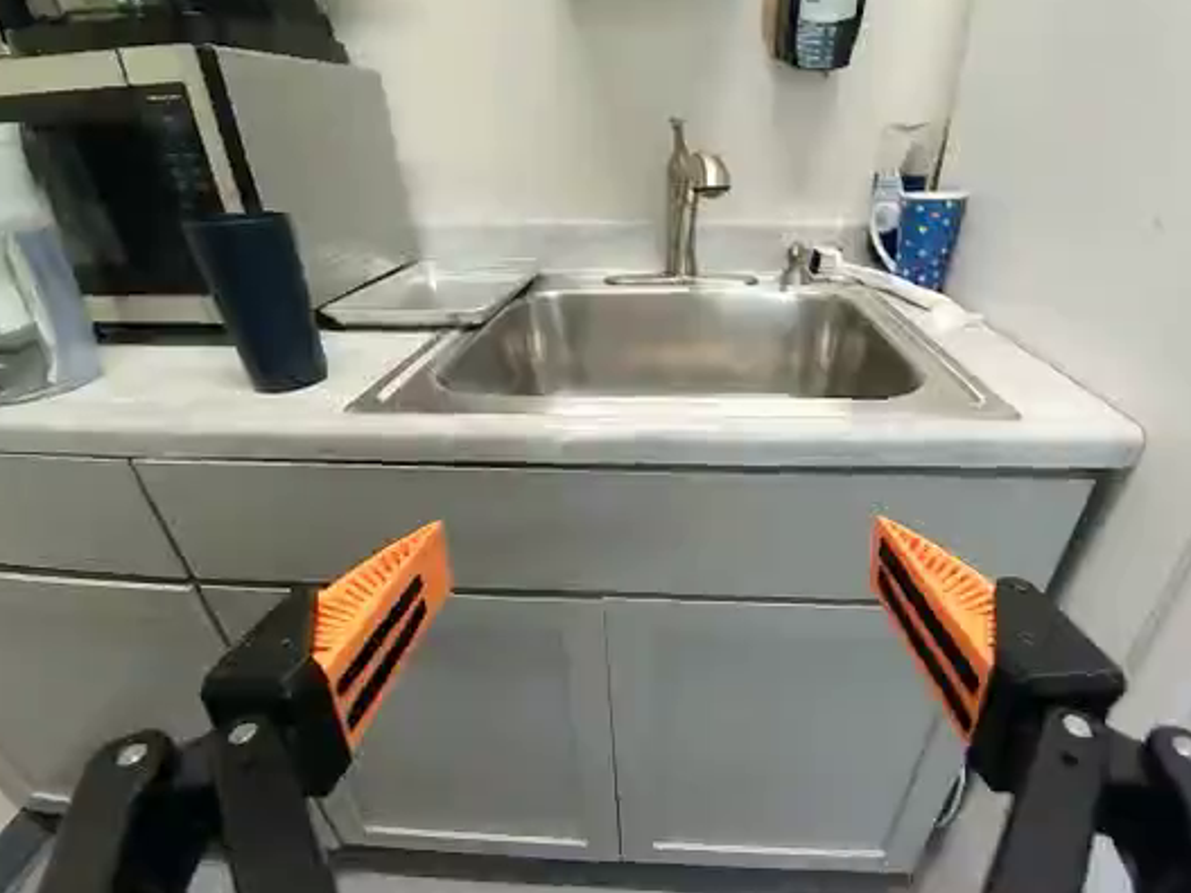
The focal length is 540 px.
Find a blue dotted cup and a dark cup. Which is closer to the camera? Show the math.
Blue dotted cup: pixel (929, 213), depth ≈ 77.5 cm
Dark cup: pixel (245, 252), depth ≈ 48.3 cm
Depths: 48.3 < 77.5
Closer to the camera: dark cup
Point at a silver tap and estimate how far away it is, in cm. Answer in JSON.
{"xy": [697, 177], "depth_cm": 67.8}
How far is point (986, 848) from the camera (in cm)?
64.6
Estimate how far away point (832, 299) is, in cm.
85.2
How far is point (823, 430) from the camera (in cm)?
47.4
